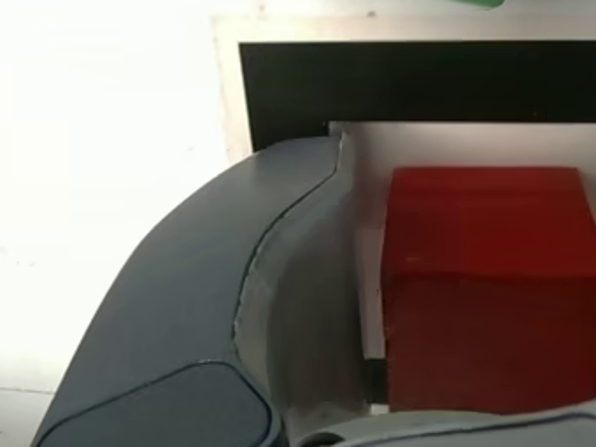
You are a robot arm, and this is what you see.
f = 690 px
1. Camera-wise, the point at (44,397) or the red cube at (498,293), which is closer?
The red cube at (498,293)
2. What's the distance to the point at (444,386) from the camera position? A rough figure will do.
13 cm
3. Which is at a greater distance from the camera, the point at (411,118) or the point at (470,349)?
The point at (411,118)
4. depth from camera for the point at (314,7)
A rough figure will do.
14 cm
